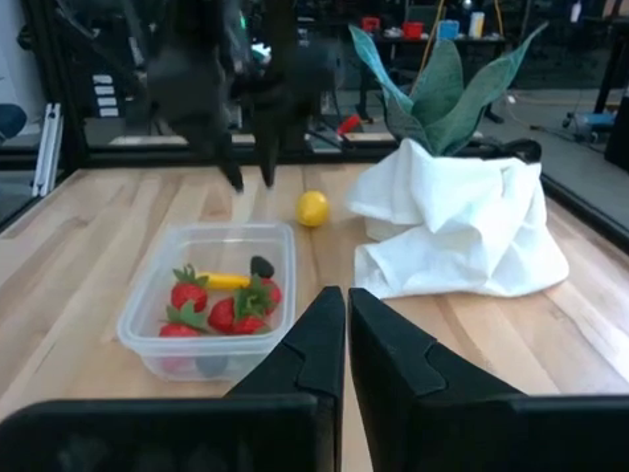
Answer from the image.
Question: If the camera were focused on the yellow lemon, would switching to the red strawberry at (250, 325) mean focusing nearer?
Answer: yes

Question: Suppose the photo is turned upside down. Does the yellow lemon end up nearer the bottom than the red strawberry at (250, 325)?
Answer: yes

